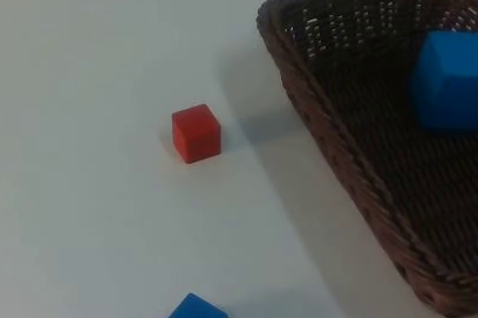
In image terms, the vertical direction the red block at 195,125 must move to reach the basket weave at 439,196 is down.
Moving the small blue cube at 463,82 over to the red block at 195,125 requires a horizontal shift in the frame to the left.
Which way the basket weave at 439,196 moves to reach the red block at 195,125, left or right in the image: left.
